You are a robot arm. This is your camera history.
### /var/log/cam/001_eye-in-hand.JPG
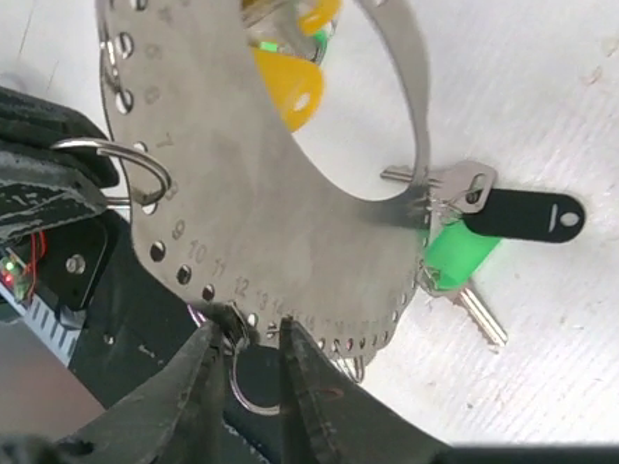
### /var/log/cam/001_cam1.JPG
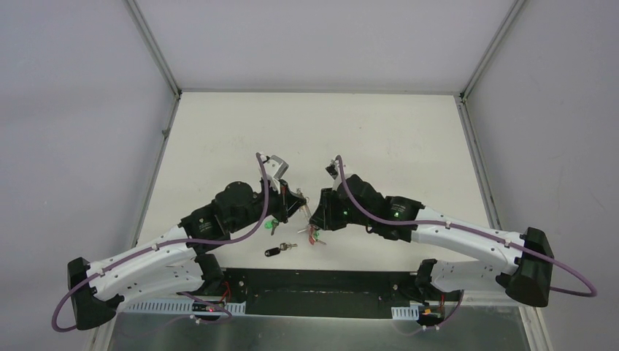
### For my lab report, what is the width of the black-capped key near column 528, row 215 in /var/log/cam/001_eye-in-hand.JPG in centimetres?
Roughly 2.1 centimetres.

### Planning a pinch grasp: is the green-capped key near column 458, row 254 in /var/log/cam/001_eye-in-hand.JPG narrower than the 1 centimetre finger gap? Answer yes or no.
No.

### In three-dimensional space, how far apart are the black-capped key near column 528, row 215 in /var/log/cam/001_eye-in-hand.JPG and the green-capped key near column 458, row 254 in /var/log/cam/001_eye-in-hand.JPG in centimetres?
Roughly 3.3 centimetres.

